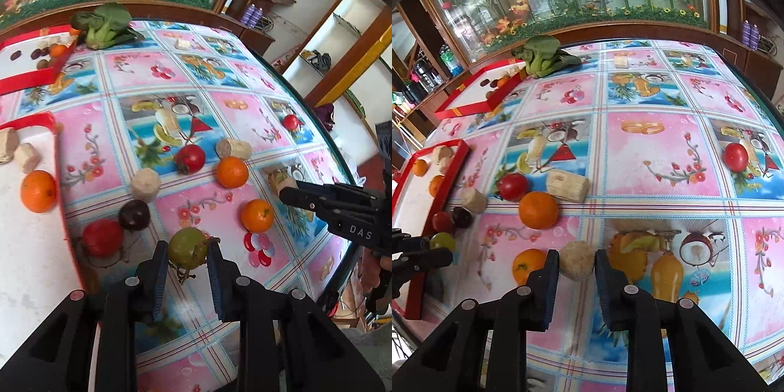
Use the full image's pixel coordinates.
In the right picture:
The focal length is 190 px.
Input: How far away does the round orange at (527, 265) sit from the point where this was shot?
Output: 12.8 cm
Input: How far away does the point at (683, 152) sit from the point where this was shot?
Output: 18.9 cm
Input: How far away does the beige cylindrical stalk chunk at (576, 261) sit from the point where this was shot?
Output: 10.9 cm
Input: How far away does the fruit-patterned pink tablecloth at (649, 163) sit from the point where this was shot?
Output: 19.0 cm
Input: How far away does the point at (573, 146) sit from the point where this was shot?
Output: 22.0 cm
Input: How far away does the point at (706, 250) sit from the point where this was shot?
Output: 13.6 cm
